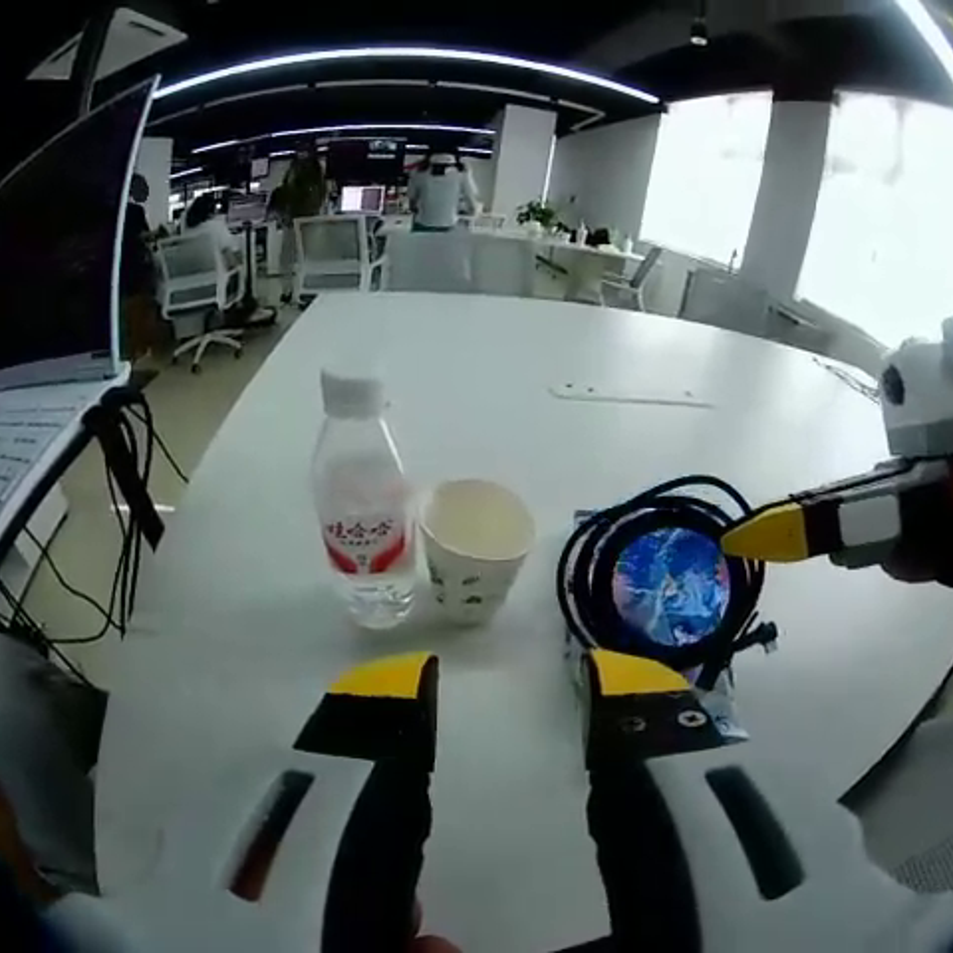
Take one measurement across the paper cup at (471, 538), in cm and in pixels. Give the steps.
Actual size ≈ 8.6 cm
Endpoints: (439, 603), (498, 486)
Apparent size = √((498 − 439)² + (603 − 486)²) = 131 px
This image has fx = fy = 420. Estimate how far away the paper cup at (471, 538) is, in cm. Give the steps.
Depth = focal length × actual size ÷ apparent size = 420 × 8.6 ÷ 131 = 27.6 cm
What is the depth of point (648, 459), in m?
0.48
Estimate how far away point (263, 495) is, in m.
0.34
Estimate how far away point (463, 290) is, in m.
1.13
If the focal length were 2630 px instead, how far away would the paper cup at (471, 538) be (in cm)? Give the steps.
Depth = focal length × actual size ÷ apparent size = 2630 × 8.6 ÷ 131 = 172.7 cm
